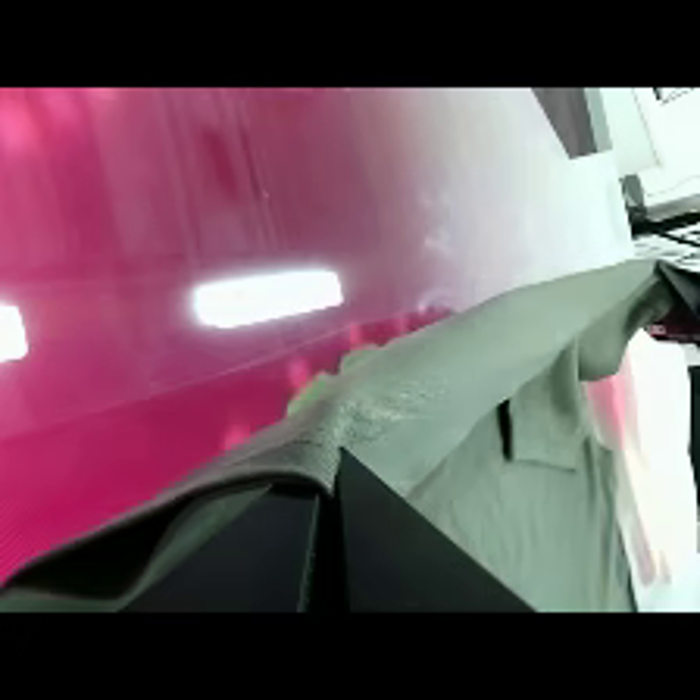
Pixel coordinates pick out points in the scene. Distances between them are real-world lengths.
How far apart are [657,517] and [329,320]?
66.7 cm

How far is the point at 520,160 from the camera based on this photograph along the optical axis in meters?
0.754

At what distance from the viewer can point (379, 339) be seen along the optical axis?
0.453 m

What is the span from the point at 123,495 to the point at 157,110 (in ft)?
0.539

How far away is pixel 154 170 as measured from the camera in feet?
1.033

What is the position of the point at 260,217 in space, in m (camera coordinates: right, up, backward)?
(-0.032, 0.072, -0.372)

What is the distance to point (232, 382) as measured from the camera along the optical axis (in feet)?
1.095

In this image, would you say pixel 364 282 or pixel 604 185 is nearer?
pixel 364 282

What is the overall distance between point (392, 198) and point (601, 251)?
1.937 feet

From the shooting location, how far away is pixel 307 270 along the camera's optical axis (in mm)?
400

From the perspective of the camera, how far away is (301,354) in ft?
1.253

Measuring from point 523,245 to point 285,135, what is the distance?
37.7cm

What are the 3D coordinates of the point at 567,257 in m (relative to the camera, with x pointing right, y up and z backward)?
(0.269, 0.117, -0.839)

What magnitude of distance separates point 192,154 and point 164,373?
104 millimetres

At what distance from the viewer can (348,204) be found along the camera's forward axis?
448 millimetres

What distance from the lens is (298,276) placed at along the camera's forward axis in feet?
1.285

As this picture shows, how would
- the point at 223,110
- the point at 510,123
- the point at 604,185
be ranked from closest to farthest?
the point at 223,110 → the point at 510,123 → the point at 604,185

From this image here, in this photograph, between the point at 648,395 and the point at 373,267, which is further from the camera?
the point at 648,395

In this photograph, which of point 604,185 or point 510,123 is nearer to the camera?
point 510,123

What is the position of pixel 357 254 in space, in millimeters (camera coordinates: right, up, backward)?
(19, 64, -447)

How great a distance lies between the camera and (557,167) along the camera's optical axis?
87.2 centimetres

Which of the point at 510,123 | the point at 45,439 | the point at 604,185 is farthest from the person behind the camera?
the point at 604,185

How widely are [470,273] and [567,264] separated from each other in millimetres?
293
